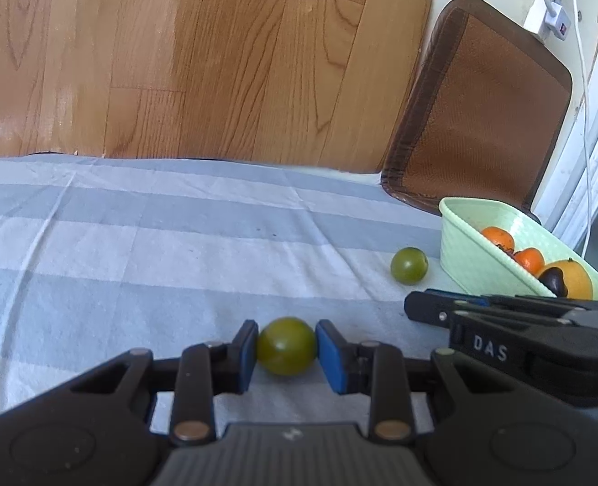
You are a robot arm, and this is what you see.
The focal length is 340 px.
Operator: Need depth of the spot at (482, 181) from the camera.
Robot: The camera is 50.4 cm from the spot at (482, 181).
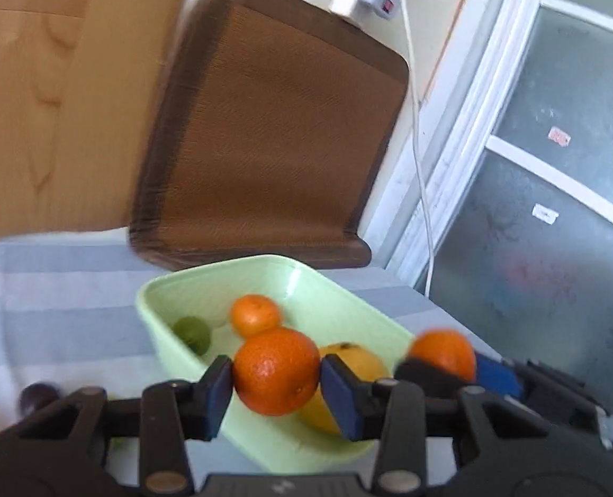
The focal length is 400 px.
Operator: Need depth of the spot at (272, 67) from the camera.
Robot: The camera is 39.0 cm from the spot at (272, 67).
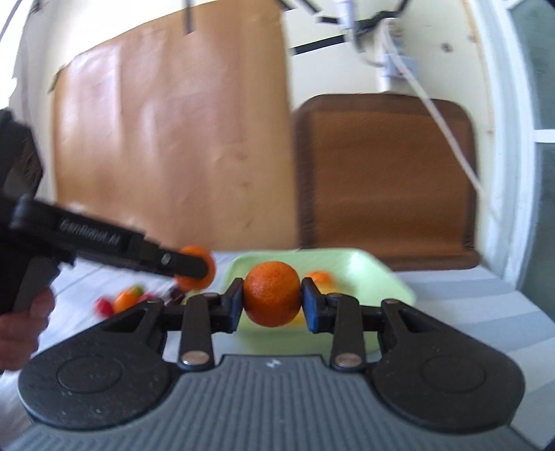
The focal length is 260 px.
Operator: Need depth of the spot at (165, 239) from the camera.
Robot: The camera is 55.5 cm from the spot at (165, 239).
